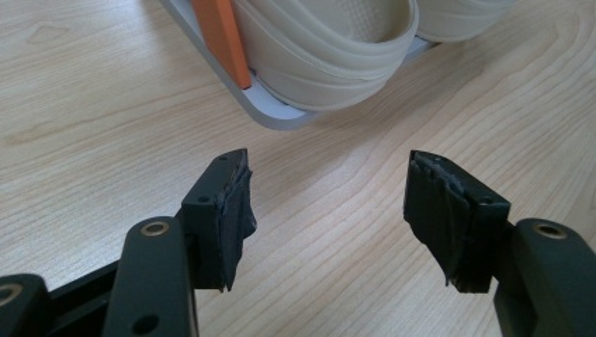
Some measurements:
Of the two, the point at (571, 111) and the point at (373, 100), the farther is the point at (571, 111).
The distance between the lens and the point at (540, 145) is 23.2cm.
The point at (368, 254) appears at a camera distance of 16.5cm.
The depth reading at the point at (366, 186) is 18.1cm.
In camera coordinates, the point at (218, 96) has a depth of 18.2cm.
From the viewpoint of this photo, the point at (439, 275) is 16.9cm away.
